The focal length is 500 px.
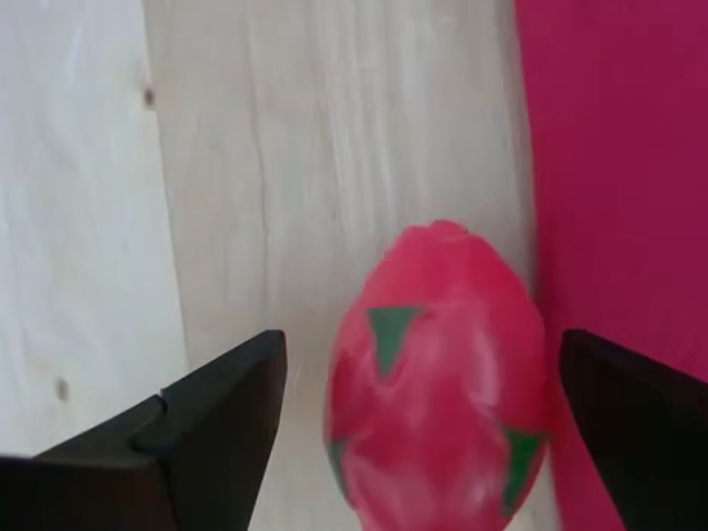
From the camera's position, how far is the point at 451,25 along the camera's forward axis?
0.417 feet

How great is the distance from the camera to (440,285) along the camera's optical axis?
9.3cm

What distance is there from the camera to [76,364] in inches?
5.53

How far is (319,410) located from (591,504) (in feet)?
0.24

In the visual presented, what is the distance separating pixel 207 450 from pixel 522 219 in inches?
3.60

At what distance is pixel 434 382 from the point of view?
88 millimetres

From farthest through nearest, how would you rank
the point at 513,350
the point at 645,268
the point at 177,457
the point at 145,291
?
the point at 145,291 > the point at 645,268 > the point at 513,350 > the point at 177,457

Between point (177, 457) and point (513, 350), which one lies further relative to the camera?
point (513, 350)

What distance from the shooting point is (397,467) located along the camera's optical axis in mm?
89

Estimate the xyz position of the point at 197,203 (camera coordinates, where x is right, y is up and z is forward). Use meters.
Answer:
(-0.042, 0.016, 0.136)

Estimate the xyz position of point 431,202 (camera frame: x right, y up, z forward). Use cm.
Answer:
(2.0, 1.6, 12.8)

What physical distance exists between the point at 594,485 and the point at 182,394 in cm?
10.1

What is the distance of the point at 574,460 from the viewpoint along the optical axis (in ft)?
0.39

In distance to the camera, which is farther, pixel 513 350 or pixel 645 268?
pixel 645 268

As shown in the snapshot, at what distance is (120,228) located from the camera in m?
0.14

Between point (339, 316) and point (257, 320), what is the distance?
2.2 cm

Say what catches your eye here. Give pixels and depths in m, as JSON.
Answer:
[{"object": "pinkish-red egg-shaped fruit", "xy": [437, 379], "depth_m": 0.088}]

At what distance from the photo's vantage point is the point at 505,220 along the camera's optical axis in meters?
0.12
